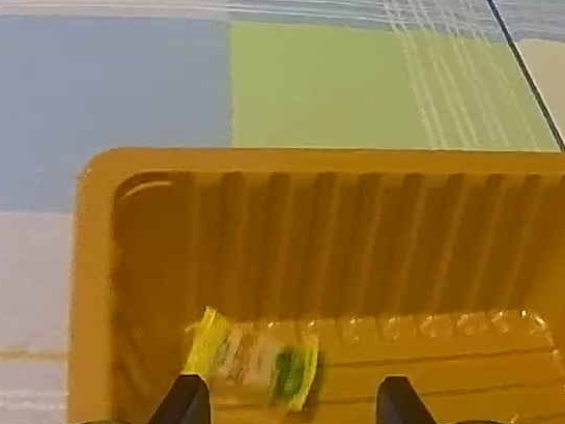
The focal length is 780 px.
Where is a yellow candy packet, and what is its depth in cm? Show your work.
Location: (233, 356)
Opposite edges: (191, 342), (315, 378)
Apparent size = √((315 - 191)² + (378 - 342)²) = 129 px
Real size ≈ 4.6 cm
Depth = focal length · real size / apparent size = 780 · 4.6 / 129 = 27.8 cm
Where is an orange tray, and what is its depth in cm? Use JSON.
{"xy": [475, 276], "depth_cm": 30.0}
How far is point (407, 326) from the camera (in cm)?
30.2
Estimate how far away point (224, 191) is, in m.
0.26
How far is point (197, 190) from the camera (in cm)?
25.7
